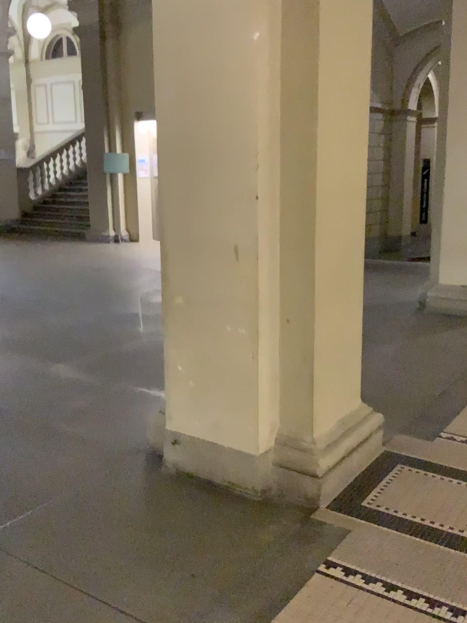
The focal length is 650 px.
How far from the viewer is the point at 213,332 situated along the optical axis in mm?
3005

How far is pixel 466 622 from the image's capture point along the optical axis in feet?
7.20

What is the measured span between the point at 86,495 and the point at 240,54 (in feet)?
6.87

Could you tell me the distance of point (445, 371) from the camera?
470 centimetres

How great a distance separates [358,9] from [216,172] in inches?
38.5

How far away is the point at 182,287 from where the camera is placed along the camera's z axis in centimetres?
306

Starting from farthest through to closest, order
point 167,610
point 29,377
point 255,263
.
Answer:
point 29,377 → point 255,263 → point 167,610

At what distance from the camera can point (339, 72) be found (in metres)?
2.86

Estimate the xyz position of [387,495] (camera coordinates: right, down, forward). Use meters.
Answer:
(0.71, 0.85, 3.00)

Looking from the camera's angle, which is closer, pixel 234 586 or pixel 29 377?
pixel 234 586

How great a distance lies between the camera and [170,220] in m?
3.02

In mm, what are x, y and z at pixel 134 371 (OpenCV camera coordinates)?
(-740, 450, 4859)

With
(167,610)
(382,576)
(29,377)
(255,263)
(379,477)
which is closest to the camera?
(167,610)

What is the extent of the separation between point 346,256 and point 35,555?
187 cm

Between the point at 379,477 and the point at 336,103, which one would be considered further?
the point at 379,477

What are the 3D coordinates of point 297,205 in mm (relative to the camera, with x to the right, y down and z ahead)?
(288, -474, 2880)

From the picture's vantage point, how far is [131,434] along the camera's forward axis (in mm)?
3745

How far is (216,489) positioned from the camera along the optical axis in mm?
3101

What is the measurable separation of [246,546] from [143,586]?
45 cm

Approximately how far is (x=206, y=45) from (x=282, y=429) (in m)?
1.78

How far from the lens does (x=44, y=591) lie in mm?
2384

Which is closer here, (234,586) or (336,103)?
(234,586)

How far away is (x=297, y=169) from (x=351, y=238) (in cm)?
46
